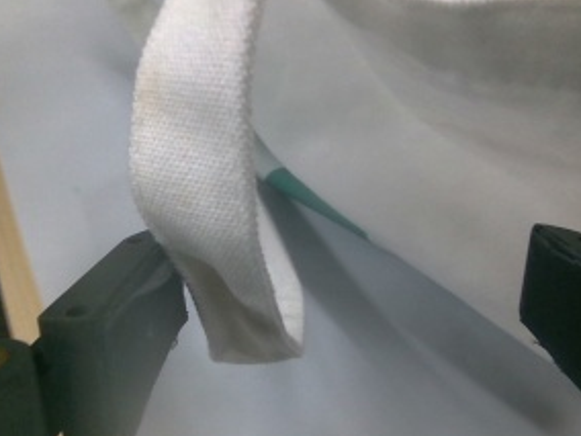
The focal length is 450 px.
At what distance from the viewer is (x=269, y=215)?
23.3 cm

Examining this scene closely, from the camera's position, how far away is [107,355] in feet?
0.218

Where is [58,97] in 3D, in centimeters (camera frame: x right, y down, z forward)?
(-16.0, -8.3, 31.5)

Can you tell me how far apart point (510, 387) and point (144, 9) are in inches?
11.01

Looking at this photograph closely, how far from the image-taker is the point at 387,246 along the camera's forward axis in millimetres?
197

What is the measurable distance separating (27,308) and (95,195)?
0.227ft

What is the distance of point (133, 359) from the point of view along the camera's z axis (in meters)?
0.074

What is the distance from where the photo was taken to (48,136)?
29.5 cm

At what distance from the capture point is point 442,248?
0.179 m

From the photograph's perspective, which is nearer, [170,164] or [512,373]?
[170,164]

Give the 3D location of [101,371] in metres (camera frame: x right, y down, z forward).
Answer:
(-0.028, 0.023, 0.067)

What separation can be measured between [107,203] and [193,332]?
98 mm

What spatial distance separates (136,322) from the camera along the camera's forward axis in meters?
0.073

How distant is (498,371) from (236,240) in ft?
0.497

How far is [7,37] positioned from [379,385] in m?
0.386

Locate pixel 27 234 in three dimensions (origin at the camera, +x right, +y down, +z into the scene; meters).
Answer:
(-0.146, 0.009, 0.254)

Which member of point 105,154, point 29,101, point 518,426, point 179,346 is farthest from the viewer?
point 29,101

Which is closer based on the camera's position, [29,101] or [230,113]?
[230,113]

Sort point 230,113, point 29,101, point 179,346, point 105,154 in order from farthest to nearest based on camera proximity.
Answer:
point 29,101
point 105,154
point 179,346
point 230,113

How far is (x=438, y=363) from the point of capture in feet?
0.592

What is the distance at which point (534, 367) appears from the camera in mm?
173

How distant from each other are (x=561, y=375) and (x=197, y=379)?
150 millimetres
